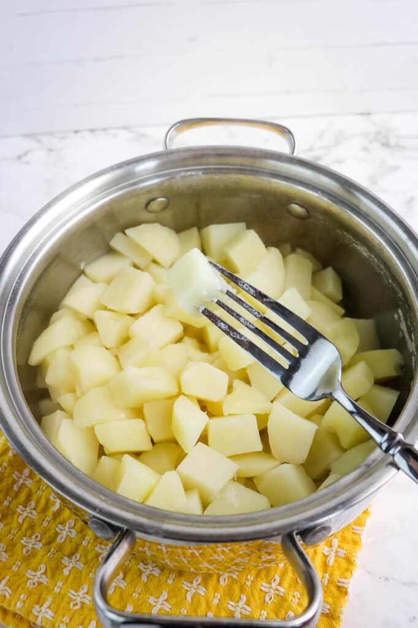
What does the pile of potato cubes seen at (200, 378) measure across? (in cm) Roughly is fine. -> The pile of potato cubes seen at (200, 378): about 20 centimeters.
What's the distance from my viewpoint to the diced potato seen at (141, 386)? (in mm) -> Approximately 514 millimeters.
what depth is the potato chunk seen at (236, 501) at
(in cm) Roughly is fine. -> It's about 49 centimeters away.
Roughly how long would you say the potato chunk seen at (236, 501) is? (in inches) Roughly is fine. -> I make the potato chunk seen at (236, 501) about 1 inch.
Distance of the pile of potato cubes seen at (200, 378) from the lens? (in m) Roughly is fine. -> Roughly 0.52 meters from the viewpoint.
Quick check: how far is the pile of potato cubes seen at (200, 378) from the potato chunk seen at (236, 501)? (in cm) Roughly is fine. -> My estimate is 7 centimeters.
